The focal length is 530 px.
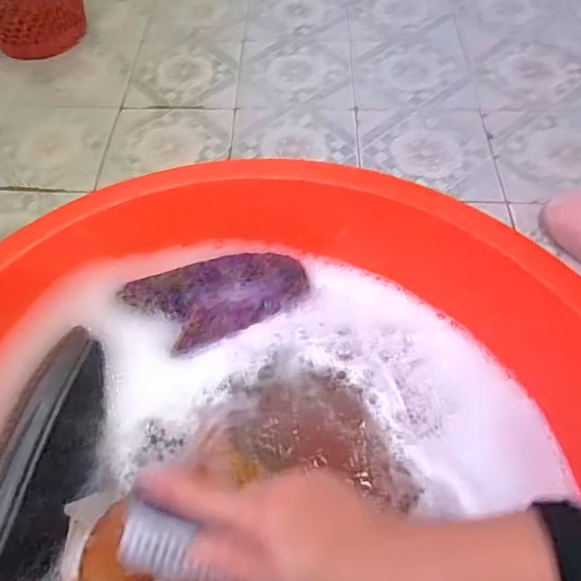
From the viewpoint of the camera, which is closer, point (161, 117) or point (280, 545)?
point (280, 545)

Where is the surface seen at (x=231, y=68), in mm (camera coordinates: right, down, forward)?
(-114, -417, 970)

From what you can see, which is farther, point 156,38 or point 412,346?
point 156,38

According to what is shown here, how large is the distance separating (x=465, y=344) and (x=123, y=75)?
30.47 inches

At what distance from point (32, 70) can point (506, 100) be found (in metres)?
0.861

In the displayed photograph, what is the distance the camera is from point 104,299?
1.858 feet

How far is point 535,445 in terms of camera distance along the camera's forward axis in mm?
544

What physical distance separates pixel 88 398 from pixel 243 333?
176 mm

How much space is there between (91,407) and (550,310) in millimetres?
437

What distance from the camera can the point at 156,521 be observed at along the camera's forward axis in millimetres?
310

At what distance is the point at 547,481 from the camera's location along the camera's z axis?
526mm

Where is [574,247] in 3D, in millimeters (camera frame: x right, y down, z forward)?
(358, -58, 732)

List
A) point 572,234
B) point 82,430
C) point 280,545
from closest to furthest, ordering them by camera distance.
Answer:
point 280,545, point 82,430, point 572,234

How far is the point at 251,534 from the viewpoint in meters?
0.292

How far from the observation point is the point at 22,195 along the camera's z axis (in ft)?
2.524

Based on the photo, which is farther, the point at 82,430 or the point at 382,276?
the point at 382,276

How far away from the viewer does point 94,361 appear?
0.513 metres

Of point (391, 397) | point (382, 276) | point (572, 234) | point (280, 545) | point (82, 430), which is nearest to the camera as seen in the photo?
point (280, 545)

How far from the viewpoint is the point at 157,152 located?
0.825 m

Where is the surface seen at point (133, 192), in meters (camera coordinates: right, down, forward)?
(-0.178, -0.111, 0.573)

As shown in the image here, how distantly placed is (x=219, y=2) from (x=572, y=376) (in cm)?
104.1

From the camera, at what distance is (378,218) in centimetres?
60.1

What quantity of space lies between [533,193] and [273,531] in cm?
67.9
